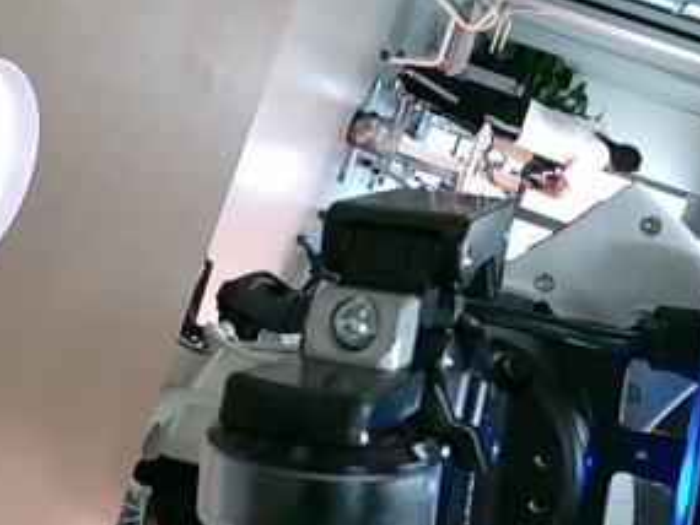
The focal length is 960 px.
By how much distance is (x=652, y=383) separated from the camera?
257 millimetres

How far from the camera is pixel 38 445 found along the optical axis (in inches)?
45.93

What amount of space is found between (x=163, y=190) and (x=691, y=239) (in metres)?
1.072

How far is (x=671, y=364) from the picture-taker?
0.246m

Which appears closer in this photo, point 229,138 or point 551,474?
point 551,474

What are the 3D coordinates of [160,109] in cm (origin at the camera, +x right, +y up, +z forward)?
(-23.4, 18.8, 118.9)

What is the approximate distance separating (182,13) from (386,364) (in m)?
1.046

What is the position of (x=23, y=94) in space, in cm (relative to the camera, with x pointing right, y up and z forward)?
(-29.3, 15.0, 86.2)

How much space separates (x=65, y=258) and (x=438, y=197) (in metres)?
0.919

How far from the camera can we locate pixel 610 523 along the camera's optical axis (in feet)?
0.866

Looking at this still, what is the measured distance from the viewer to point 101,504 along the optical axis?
4.864ft

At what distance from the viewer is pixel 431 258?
0.196 m

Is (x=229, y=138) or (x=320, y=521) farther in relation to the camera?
(x=229, y=138)

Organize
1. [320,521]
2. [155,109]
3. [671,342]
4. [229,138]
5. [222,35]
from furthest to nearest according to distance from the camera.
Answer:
[229,138], [222,35], [155,109], [671,342], [320,521]

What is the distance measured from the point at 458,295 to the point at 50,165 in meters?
0.834

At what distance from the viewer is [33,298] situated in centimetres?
102.4

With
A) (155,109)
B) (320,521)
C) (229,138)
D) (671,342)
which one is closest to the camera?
(320,521)

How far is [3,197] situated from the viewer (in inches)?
35.08

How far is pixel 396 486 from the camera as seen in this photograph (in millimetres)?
163

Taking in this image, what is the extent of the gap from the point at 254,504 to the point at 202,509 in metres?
0.014

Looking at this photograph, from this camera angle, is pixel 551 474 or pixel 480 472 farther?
pixel 551 474

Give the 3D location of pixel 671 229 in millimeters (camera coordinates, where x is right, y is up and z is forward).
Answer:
(94, 9, 278)

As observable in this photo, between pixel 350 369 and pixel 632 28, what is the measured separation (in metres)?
1.353
